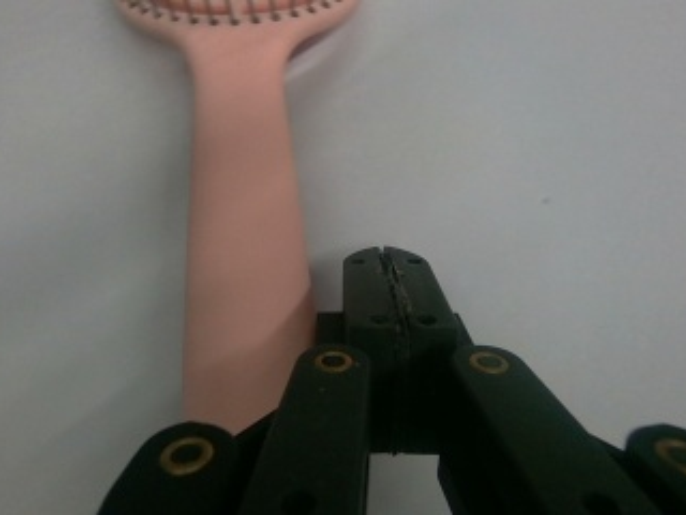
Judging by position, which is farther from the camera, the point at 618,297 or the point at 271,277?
the point at 618,297

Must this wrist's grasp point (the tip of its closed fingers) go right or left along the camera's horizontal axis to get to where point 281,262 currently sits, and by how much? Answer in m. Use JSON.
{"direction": "left", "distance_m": 0.022}

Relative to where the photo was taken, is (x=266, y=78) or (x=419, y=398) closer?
(x=419, y=398)

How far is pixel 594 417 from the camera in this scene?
112 millimetres

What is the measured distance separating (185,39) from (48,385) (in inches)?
3.62

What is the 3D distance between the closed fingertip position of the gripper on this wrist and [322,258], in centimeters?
1.7

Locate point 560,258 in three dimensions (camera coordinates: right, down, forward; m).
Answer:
(0.057, 0.000, 0.121)

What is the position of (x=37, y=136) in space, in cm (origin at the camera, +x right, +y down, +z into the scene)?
(-8.1, -3.2, 12.1)

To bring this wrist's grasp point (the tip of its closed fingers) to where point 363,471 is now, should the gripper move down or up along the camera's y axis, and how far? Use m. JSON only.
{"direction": "down", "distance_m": 0.018}

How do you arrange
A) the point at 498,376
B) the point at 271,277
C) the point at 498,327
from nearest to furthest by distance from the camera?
1. the point at 498,376
2. the point at 271,277
3. the point at 498,327

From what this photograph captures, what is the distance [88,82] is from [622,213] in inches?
5.91

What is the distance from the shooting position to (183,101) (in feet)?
0.415

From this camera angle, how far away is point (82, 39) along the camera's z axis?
0.425ft

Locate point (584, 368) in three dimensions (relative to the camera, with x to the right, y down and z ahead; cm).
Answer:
(5.9, 2.7, 11.4)

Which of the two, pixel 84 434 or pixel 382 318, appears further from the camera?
pixel 84 434

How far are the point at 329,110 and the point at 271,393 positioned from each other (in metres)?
0.079

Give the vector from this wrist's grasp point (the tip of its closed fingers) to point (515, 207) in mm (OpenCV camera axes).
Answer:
(36, -20, 12)

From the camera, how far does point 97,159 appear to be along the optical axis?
12.1cm

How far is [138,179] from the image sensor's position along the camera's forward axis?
0.120 m

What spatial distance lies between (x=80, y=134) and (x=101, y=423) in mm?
74

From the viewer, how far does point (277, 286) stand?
92mm

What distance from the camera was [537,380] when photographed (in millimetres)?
67

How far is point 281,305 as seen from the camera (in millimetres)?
91

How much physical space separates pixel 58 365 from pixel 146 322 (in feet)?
0.072

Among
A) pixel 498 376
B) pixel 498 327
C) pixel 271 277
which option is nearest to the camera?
pixel 498 376

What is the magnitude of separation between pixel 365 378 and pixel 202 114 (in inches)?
3.38

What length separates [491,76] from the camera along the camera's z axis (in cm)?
13.4
